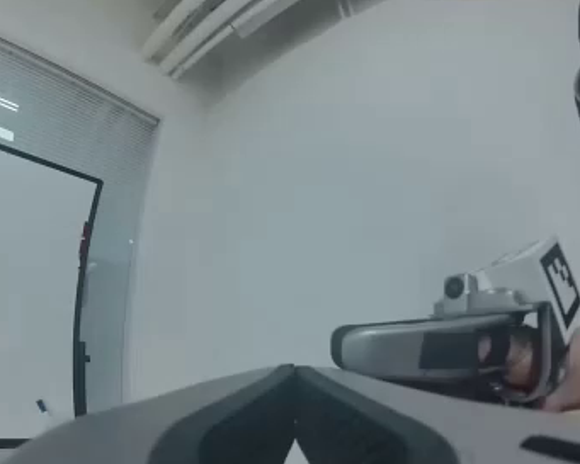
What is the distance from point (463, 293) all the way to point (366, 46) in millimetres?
1355

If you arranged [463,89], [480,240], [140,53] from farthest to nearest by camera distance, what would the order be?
[140,53]
[463,89]
[480,240]

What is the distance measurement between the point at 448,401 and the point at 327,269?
84.3cm

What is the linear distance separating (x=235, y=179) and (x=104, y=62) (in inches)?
41.61

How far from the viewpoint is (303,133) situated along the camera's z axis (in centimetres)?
113.9

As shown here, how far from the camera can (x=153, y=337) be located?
1.125 m

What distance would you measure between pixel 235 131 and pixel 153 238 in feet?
2.461

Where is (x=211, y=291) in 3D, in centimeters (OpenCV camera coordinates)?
(-37.3, 28.3, 117.5)

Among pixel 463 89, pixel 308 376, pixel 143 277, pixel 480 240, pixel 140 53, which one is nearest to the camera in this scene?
pixel 308 376

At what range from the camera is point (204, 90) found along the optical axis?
1.712 m

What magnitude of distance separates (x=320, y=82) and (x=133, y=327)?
1.498m

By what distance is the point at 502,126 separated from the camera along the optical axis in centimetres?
68.2

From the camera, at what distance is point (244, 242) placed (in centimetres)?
114.6

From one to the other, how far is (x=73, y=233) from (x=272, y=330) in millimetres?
800

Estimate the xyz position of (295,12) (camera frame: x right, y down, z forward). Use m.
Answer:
(0.031, -1.573, 1.521)

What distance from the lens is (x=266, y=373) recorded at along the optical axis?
98 millimetres

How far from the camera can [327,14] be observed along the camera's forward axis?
1328 mm

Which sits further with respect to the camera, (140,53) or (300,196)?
(140,53)

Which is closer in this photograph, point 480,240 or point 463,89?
point 480,240

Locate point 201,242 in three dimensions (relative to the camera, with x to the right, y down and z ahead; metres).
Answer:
(-0.466, 0.052, 1.312)

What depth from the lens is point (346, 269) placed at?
86.1 centimetres

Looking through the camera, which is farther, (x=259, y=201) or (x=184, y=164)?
(x=184, y=164)

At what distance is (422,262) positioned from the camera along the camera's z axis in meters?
0.735
